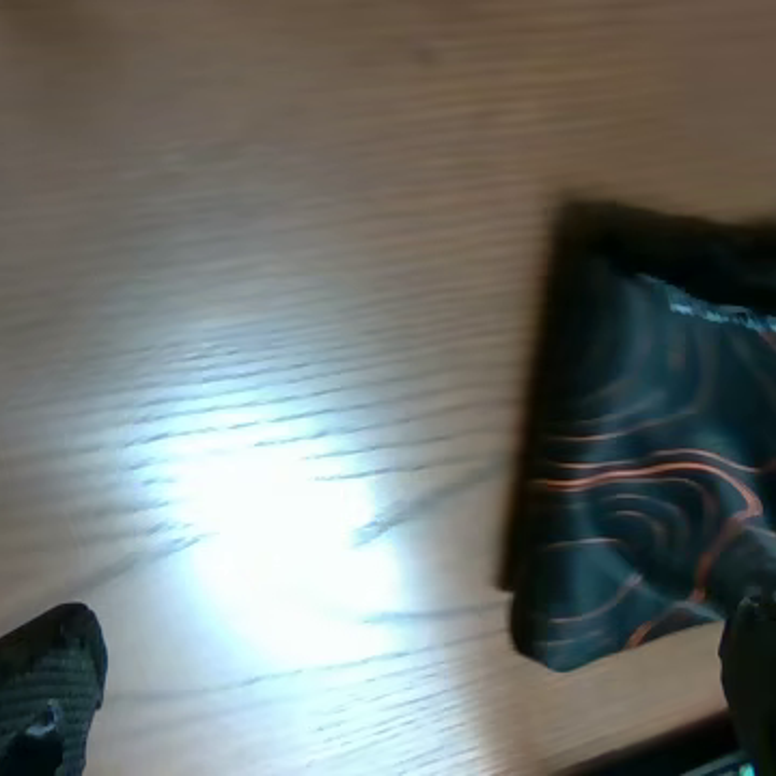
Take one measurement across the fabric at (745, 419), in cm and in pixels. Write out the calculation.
Actual span ≈ 16.9 cm
Edges: (720, 618), (770, 227)
Apparent span = √((770 − 720)² + (618 − 227)²) = 394 px
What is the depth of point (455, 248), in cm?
23.7
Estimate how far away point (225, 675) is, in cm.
27.3
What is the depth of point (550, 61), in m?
0.224
